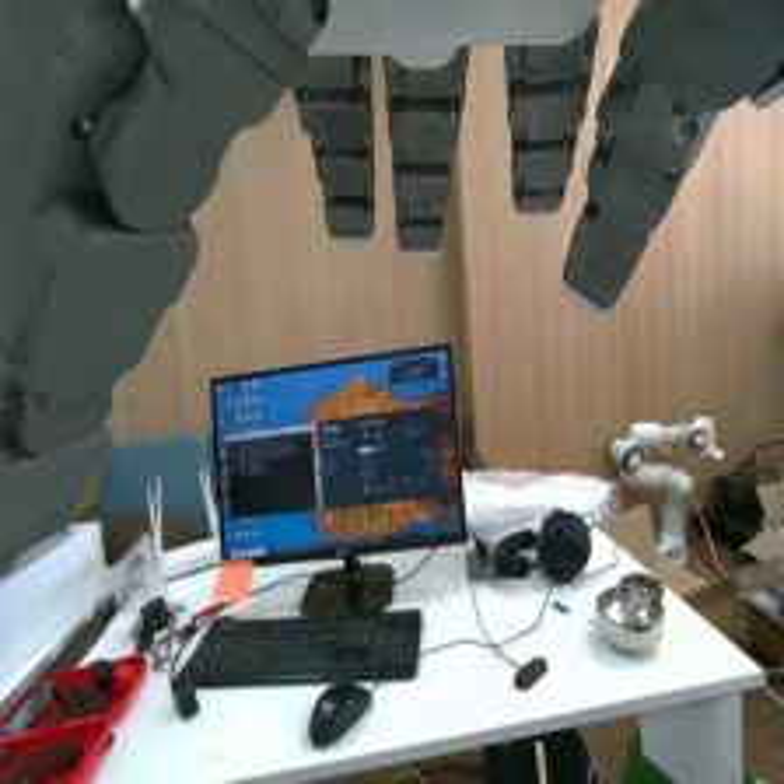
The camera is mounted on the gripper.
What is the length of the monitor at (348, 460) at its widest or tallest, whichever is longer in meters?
Approximately 0.53 metres.
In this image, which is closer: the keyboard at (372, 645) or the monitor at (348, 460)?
The keyboard.
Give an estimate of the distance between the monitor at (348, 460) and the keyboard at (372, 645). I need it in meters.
Approximately 0.30 metres.
